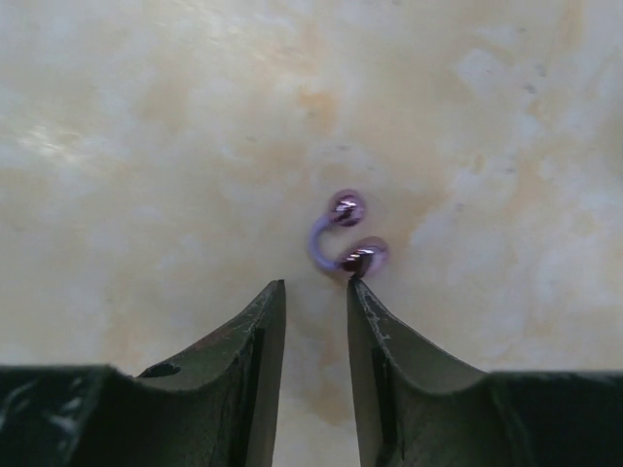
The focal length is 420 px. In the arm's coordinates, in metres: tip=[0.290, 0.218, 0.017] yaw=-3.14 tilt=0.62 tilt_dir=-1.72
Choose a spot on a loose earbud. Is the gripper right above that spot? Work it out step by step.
Loose earbud: pixel (342, 233)
Spot straight below the gripper: (314, 289)
Error right in the picture ≈ 0.010 m
Error up in the picture ≈ 0.021 m
Picture right, in the arm's axes = (cos(yaw), sin(yaw)) = (cos(-3.14), sin(-3.14)) = (-1.000, -0.002)
Picture up, in the arm's axes = (-sin(yaw), cos(yaw)) = (0.002, -1.000)
Move = error right × picture right + error up × picture up = 0.010 × (-1.000, -0.002) + 0.021 × (0.002, -1.000) = (-0.010, -0.021) m
Goal = tip + move = (0.290, 0.218) + (-0.010, -0.021) = (0.280, 0.197) m
Length of the move = √((-0.010)² + (-0.021)²) = 0.023 m
Lined up (within 0.02 m)? 0.023 ≥ 0.02, so no
